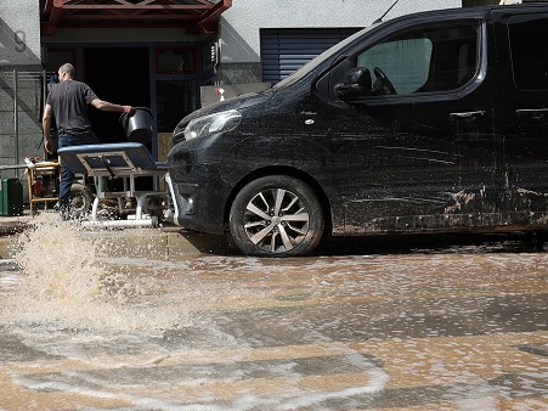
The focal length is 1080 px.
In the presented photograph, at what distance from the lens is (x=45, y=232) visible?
969cm

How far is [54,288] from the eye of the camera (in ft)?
21.7

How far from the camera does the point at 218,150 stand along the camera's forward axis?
8.42 meters

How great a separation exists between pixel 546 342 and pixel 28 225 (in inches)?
283

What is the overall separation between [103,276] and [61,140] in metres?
4.24

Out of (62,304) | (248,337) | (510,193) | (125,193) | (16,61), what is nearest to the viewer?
(248,337)

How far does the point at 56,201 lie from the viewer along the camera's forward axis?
1237 centimetres

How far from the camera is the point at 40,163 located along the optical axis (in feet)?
40.5

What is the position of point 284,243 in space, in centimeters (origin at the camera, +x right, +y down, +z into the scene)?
(8, 30, 853)

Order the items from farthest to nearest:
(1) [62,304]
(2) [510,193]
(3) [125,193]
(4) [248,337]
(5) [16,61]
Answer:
(5) [16,61], (3) [125,193], (2) [510,193], (1) [62,304], (4) [248,337]

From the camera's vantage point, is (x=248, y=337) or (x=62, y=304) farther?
(x=62, y=304)

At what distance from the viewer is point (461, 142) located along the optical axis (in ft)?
27.7

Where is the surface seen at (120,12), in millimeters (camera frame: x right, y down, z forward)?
(-2170, -2727, 15080)

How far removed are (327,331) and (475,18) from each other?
14.5 ft

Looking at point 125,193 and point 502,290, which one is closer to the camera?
point 502,290

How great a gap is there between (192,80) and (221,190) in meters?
8.48

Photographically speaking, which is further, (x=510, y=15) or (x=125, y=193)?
(x=125, y=193)

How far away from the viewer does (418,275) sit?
720 centimetres

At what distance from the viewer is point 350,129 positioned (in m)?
8.41

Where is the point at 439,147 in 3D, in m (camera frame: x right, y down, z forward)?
(1.29, -0.45, 8.45)

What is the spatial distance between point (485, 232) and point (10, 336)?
21.7ft

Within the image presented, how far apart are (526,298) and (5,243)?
5337 millimetres

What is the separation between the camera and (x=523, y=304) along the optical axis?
5736mm
